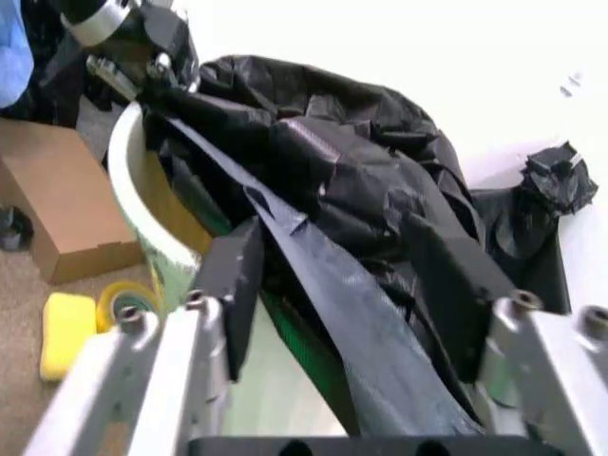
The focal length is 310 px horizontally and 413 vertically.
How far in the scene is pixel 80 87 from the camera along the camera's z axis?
0.83 meters

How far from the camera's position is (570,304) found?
400 mm

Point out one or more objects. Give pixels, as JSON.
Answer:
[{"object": "garbage bag", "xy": [323, 275]}]
